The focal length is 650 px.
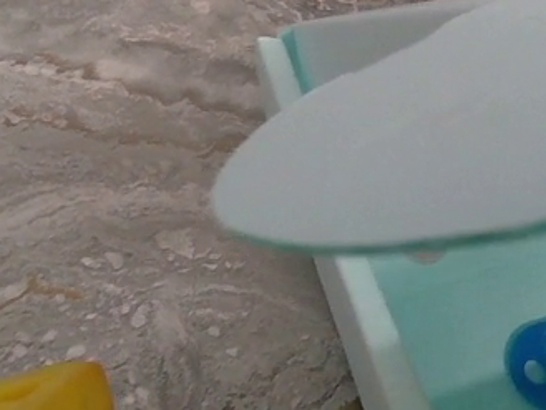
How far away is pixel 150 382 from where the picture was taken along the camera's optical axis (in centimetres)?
15.8

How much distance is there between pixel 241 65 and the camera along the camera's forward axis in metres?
0.206

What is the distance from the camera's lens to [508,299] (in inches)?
6.54

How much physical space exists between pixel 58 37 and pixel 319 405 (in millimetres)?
137

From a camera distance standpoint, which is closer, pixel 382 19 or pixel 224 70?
pixel 382 19

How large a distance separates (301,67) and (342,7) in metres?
0.076

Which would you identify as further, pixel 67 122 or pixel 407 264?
pixel 67 122

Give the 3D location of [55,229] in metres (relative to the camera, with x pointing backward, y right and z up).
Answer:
(-0.177, -0.055, -0.006)

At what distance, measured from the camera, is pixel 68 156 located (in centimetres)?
18.8

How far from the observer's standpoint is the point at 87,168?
18.6 centimetres

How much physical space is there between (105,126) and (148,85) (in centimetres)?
1.9

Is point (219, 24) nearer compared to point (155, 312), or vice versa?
point (155, 312)

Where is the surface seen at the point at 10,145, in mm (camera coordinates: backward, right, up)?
(-190, -72, 17)

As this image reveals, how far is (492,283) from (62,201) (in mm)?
116

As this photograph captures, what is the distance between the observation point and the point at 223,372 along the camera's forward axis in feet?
0.523

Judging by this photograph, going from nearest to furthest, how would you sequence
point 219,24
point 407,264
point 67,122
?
point 407,264, point 67,122, point 219,24

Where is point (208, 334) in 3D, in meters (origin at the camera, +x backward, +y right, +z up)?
(-0.164, -0.015, -0.031)

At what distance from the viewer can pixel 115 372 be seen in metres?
0.159

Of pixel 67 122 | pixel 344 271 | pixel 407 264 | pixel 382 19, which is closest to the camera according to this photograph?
pixel 344 271

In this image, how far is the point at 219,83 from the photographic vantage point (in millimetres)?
201

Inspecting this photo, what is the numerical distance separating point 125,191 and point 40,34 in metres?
0.065

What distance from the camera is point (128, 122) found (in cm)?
19.4
